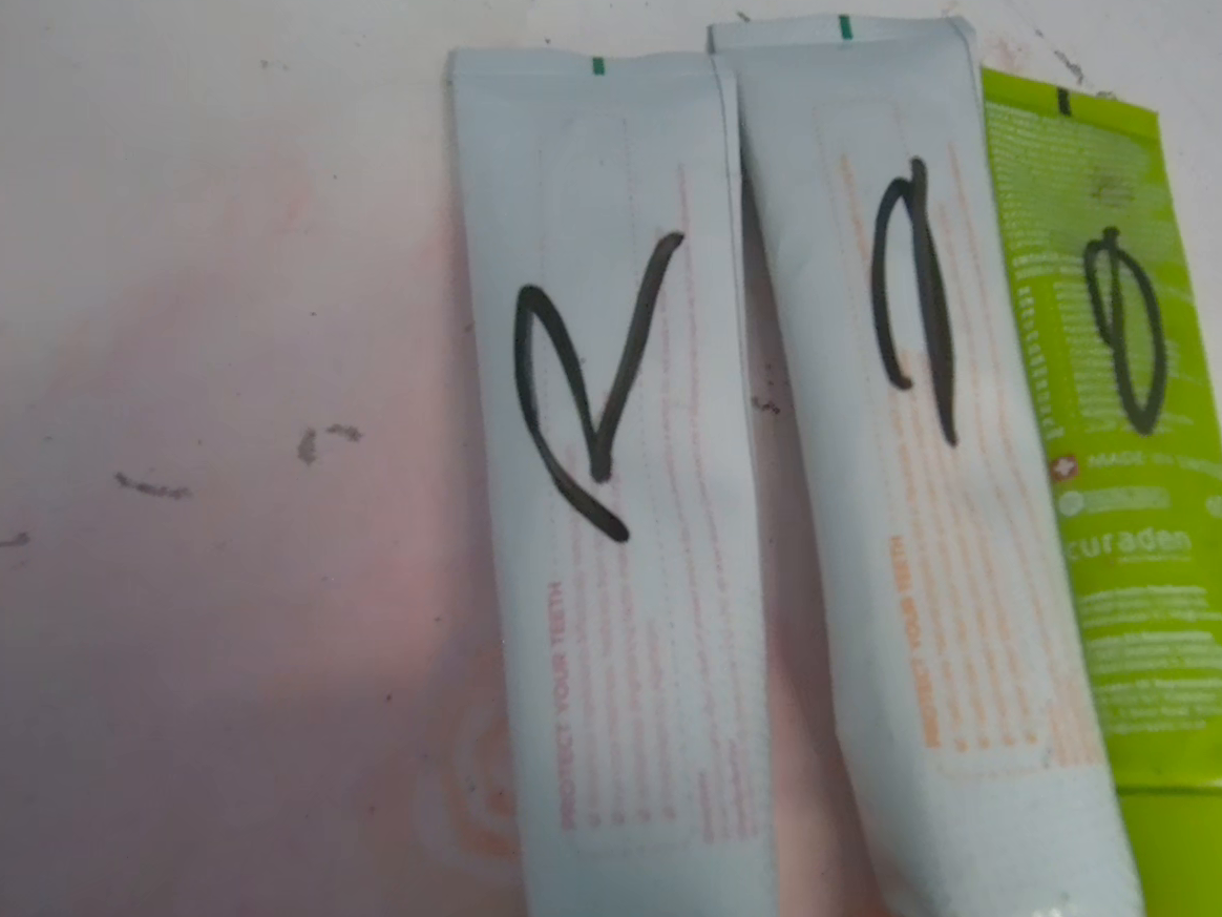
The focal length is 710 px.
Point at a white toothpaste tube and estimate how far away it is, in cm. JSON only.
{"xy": [961, 691], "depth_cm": 9.0}
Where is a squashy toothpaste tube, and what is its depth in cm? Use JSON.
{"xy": [1177, 639], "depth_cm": 9.7}
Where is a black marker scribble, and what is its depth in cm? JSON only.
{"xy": [533, 306], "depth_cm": 10.1}
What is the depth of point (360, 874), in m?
0.096
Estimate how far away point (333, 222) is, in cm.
11.4
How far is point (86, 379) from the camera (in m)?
0.104
